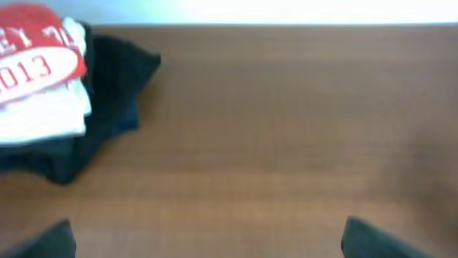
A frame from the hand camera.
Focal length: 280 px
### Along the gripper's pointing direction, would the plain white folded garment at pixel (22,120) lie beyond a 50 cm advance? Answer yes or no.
no

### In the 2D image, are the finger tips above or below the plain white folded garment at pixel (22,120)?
below

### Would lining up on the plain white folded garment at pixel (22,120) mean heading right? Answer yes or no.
no

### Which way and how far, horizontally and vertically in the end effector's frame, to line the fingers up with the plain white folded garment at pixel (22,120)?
24.0 cm left / 6.6 cm down

